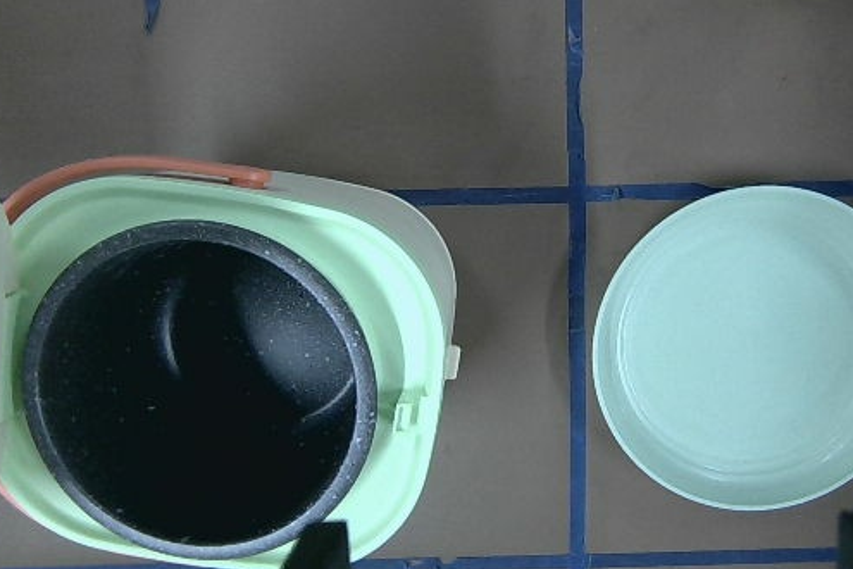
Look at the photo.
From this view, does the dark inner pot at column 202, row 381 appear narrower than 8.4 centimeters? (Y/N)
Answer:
N
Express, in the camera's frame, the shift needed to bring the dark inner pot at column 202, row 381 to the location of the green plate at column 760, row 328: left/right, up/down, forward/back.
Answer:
right: 32.1 centimeters; up: 2.2 centimeters; forward: 6.1 centimeters
